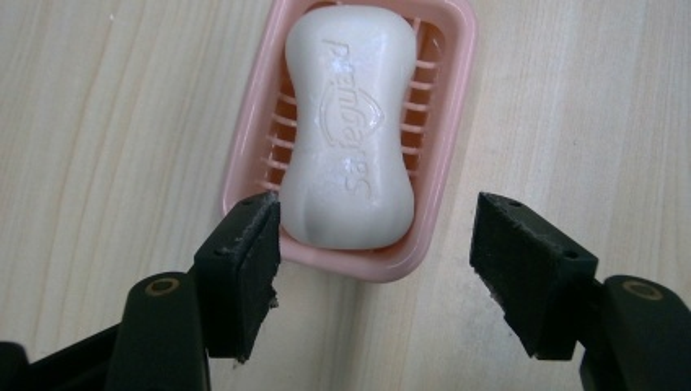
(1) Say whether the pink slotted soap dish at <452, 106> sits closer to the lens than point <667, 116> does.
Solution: Yes.
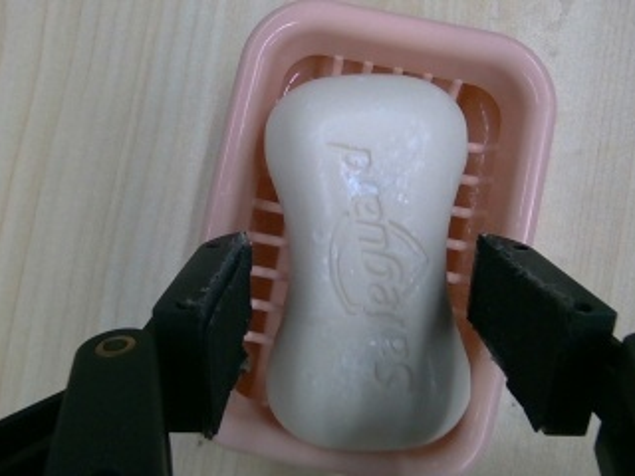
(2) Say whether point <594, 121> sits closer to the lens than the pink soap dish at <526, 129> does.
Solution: No.
